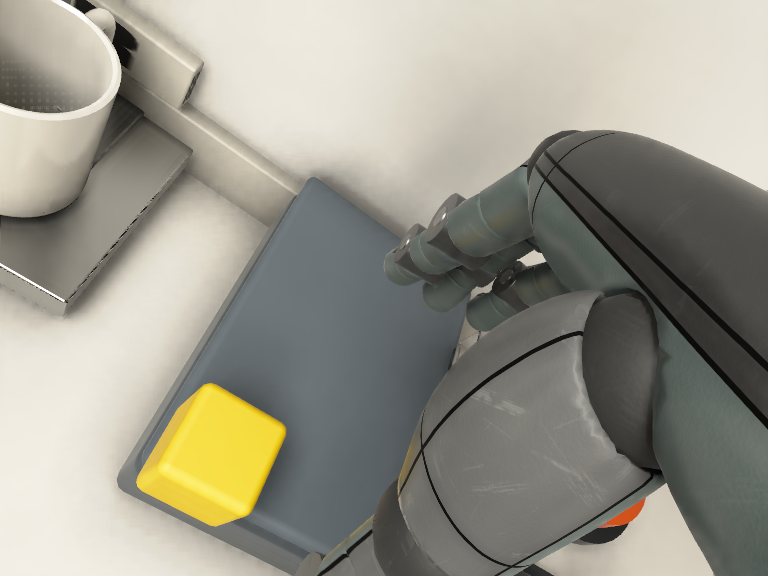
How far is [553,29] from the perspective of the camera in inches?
11.96

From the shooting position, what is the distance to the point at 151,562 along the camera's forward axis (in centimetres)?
32.9

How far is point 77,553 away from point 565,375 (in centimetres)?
32.1

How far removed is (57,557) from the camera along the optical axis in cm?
30.8

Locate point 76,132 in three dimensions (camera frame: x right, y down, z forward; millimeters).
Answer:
(-149, -75, 289)

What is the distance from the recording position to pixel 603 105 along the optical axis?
326mm

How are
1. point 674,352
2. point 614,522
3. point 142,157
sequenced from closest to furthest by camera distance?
point 674,352 < point 142,157 < point 614,522

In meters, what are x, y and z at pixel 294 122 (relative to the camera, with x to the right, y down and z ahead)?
(-0.060, -0.111, 0.398)

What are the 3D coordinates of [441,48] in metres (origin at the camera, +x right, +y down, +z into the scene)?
(0.032, -0.132, 0.329)

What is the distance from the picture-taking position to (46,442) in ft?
1.071

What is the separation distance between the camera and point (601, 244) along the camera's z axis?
99 millimetres

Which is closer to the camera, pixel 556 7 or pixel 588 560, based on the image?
pixel 556 7

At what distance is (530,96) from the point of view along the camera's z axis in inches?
13.17

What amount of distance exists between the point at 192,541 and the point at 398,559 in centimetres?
27.7

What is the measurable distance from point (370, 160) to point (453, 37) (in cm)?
10.5

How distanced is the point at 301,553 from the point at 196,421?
11.4cm

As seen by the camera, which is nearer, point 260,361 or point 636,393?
point 636,393

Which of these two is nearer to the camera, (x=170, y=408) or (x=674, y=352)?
(x=674, y=352)

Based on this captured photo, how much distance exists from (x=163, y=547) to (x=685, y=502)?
0.332 metres

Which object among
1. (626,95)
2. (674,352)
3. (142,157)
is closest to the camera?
(674,352)

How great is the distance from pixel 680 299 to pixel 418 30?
28.6cm

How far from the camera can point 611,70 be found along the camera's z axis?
31.0 centimetres

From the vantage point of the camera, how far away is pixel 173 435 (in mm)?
248
